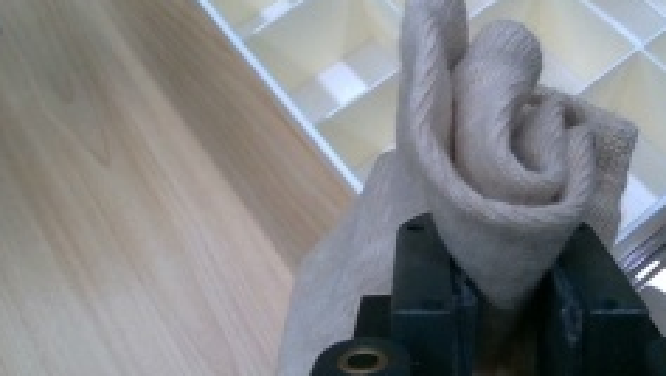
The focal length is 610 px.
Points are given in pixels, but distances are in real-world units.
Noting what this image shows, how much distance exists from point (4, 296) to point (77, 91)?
4.47 inches

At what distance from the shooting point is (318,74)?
0.321 m

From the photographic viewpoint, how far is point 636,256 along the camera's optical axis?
0.245 metres

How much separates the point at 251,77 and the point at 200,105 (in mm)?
30

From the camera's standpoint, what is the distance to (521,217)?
0.236 ft

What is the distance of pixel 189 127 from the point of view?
33.1 centimetres

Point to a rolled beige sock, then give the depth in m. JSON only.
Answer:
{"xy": [504, 164], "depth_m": 0.076}

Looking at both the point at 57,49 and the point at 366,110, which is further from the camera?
the point at 57,49

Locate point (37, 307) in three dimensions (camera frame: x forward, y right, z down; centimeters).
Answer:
(30.7, -13.4, 5.6)

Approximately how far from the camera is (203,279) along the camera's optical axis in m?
0.293

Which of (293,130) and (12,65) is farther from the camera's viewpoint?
(12,65)

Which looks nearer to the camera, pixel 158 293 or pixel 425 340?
pixel 425 340

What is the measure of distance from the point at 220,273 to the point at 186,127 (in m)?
0.084

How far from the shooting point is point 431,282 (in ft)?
0.253

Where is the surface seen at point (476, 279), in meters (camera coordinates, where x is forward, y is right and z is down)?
(0.081, 0.019, 0.012)

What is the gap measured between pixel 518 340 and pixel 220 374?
0.674 ft

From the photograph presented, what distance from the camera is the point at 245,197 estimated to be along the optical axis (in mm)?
306

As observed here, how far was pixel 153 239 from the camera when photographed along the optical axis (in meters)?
0.308
